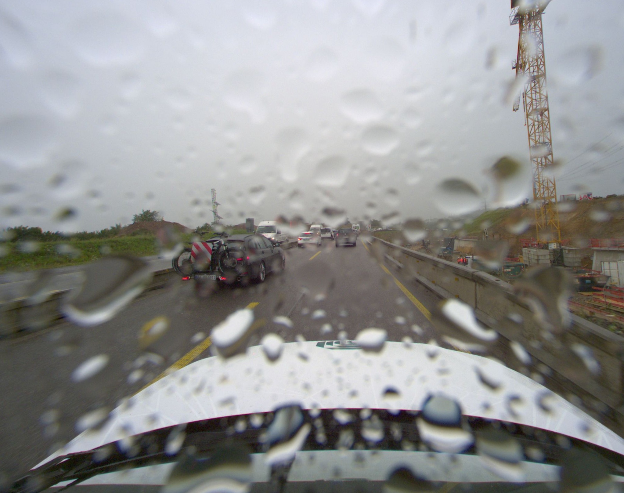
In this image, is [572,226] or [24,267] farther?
[572,226]

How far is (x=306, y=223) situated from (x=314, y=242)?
1.69 metres

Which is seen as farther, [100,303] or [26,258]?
[26,258]

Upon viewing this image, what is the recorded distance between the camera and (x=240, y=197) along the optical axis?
7.25 metres

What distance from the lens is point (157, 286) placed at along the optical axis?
6850mm

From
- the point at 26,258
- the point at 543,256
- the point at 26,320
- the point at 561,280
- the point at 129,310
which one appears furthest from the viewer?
the point at 543,256

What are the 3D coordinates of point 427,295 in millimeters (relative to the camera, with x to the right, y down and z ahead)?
(2668, 1093, 6660)

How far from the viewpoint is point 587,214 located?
68497 mm

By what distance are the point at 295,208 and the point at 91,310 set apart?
19678 mm

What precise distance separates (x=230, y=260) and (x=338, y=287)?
276 cm

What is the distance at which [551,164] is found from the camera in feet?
100

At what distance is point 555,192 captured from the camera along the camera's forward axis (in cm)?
3070

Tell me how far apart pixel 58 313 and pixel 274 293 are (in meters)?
4.11

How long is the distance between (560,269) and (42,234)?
10767 cm

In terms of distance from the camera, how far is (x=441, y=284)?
21.2 feet

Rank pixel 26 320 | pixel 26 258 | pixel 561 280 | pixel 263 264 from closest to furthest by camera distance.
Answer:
pixel 26 320, pixel 263 264, pixel 26 258, pixel 561 280

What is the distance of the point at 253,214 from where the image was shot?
730 centimetres

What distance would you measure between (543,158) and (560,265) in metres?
12.0

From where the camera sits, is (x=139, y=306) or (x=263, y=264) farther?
(x=263, y=264)

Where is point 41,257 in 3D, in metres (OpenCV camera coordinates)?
(-18.20, 0.69, 21.86)

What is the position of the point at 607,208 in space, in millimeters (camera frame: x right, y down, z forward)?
(72002, -8889, 65820)

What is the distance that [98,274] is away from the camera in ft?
21.3

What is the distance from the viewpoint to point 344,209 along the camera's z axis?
81.7 ft
